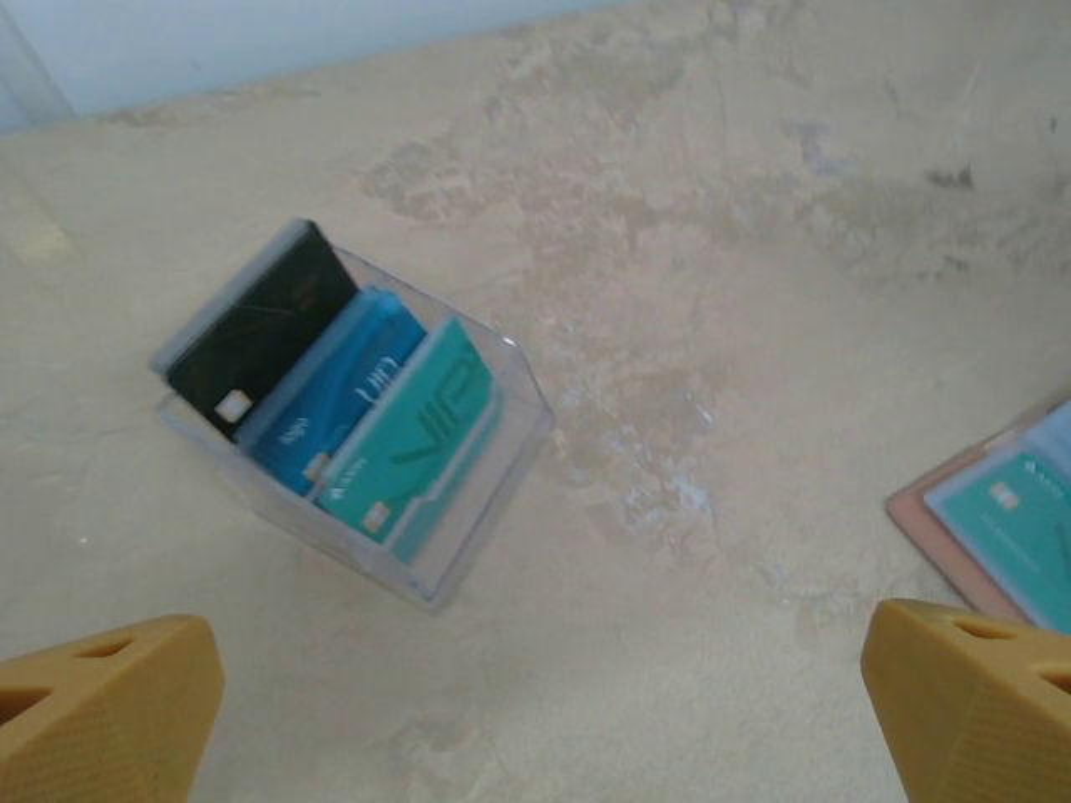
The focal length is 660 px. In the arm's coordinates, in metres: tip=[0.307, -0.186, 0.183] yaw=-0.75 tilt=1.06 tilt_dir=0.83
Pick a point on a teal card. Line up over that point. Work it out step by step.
Teal card: at (1008, 511)
Spot straight below the gripper: (531, 761)
Error right in the picture ≈ 0.202 m
Error up in the picture ≈ 0.094 m
Picture right, in the arm's axes = (cos(yaw), sin(yaw)) = (cos(-0.75), sin(-0.75)) = (0.732, -0.682)
Picture up, in the arm's axes = (-sin(yaw), cos(yaw)) = (0.682, 0.732)
Move = error right × picture right + error up × picture up = 0.202 × (0.732, -0.682) + 0.094 × (0.682, 0.732) = (0.212, -0.069) m
Goal = tip + move = (0.307, -0.186) + (0.212, -0.069) = (0.519, -0.255) m
Length of the move = √(0.212² + (-0.069)²) = 0.223 m
Lined up before moving (within 0.02 m)? 0.223 ≥ 0.02, so no
